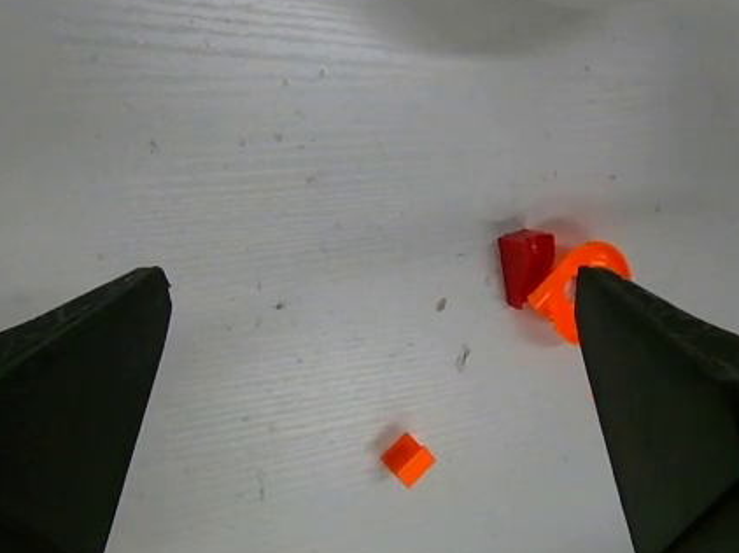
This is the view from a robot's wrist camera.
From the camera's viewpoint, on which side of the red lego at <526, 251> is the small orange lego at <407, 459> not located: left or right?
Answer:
Right
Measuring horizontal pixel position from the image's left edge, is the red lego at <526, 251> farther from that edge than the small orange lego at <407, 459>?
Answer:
Yes
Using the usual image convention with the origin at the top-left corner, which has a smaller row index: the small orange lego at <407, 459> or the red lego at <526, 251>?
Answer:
The red lego
